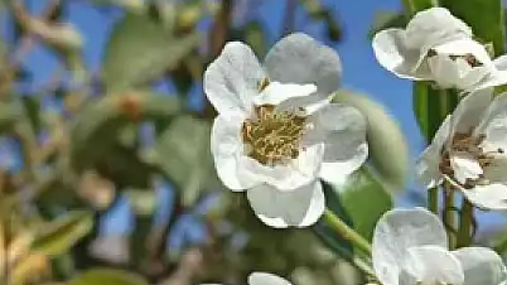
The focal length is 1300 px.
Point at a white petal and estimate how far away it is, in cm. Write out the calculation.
Pixel: (404, 240)
Edges: (375, 275), (431, 212)
Size in pixels = √((431 - 375)² + (275 - 212)²) = 84 px
Actual size ≈ 1.3 cm
Distance = focal length · actual size / size in pixels = 1300 · 1.3 / 84 = 20.1 cm
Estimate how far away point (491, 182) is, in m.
0.209
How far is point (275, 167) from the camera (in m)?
0.213
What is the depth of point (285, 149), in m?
0.217
